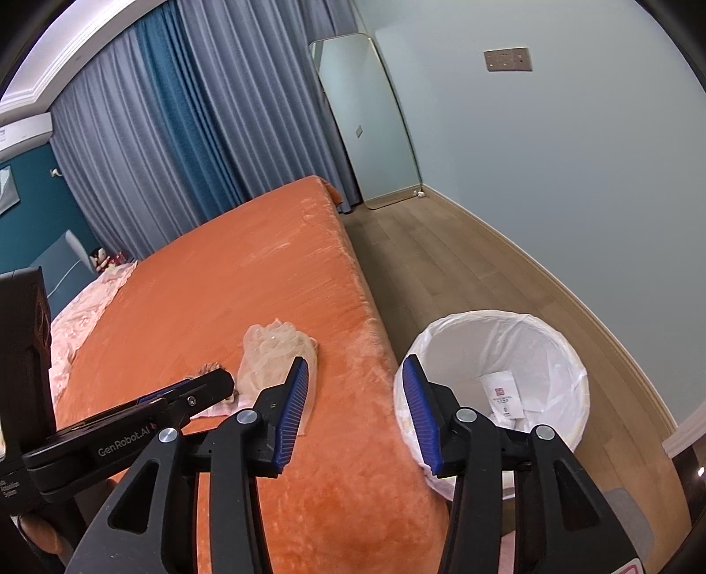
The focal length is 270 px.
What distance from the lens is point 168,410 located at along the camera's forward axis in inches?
3.60

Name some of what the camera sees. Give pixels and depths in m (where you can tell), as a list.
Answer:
- small white packet (501, 395): 0.422 m
- pink blanket (84, 314)
- bed (247, 274): 0.749 m
- bin (508, 353): 0.388 m
- wood floor (441, 265): 1.310 m
- mirror (366, 119)

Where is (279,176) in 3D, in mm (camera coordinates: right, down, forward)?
(-556, -901, 1856)

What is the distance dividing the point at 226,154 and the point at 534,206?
1955 mm

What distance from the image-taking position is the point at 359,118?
1729 mm

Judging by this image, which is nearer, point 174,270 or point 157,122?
point 174,270

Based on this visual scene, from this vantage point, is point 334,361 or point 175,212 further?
point 175,212

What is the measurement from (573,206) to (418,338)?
2.714ft

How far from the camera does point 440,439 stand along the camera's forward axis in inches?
2.93

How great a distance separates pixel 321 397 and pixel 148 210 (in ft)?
7.508

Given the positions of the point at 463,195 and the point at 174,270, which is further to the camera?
the point at 463,195

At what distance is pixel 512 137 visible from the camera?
82.9 centimetres

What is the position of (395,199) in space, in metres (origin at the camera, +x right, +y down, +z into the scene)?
(0.318, -0.763, 2.044)

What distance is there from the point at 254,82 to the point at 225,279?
1578 millimetres

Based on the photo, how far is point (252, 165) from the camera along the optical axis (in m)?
1.744

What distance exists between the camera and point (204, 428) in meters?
0.385

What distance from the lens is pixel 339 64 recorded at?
147.0cm

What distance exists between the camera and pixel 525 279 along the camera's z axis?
1061 millimetres
